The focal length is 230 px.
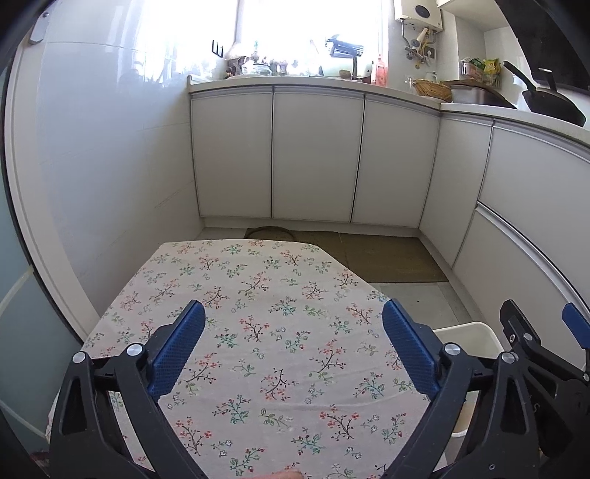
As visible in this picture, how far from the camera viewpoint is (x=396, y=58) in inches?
41.67

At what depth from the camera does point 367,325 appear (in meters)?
0.377

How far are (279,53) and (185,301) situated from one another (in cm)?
159.0

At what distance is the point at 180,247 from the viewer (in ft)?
1.841

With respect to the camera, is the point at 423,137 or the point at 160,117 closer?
the point at 160,117

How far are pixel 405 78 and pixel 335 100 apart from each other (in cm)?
83.0

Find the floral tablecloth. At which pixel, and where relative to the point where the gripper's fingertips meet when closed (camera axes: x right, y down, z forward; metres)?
(266, 324), offset (-0.050, 0.111, 0.245)

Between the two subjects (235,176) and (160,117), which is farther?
(235,176)

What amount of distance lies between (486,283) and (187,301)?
2.908 ft

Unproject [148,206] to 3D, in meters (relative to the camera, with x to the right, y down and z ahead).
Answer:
(-0.523, -0.121, 0.688)

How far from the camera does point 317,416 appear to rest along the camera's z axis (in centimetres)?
23.5

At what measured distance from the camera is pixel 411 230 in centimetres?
113.9

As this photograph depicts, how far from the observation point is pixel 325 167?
0.987m

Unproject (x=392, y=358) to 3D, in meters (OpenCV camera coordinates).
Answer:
(0.158, 0.192, 0.311)

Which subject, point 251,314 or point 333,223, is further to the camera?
point 333,223

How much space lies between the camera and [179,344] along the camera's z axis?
0.079 metres

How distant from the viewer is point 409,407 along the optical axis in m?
0.231

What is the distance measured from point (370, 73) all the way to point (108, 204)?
1.533m
